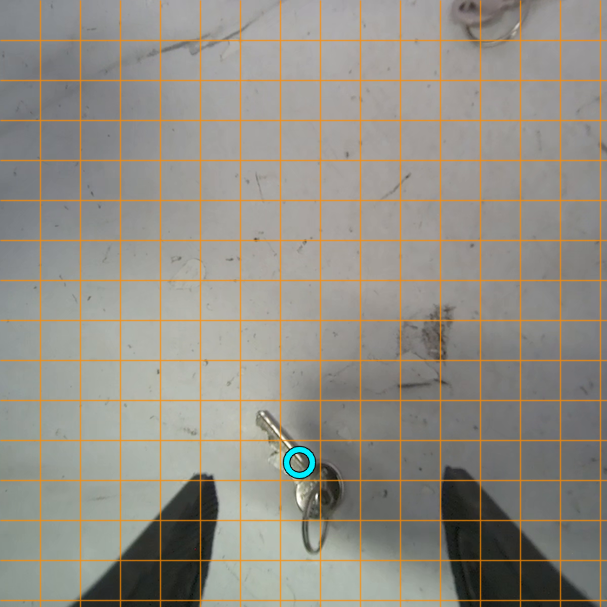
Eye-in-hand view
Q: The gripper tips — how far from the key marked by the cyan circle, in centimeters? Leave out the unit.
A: 3.7
